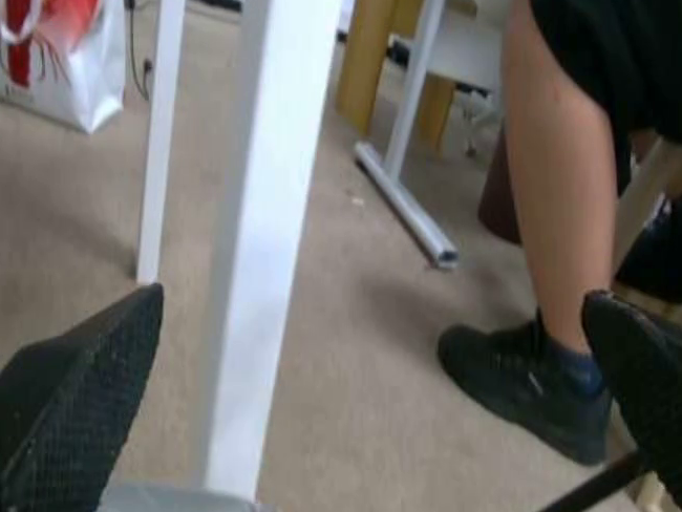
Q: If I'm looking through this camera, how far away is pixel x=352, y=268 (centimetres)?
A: The camera is 103.1 centimetres from pixel x=352, y=268.
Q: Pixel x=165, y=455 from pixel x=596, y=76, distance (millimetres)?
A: approx 634 millimetres
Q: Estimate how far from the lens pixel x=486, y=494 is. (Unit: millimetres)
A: Maybe 684 millimetres.
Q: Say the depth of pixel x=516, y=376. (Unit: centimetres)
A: Looks like 82.1 centimetres.
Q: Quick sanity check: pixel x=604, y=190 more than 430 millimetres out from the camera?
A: yes
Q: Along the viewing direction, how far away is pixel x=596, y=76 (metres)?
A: Pixel x=596, y=76 sits about 0.667 metres away.
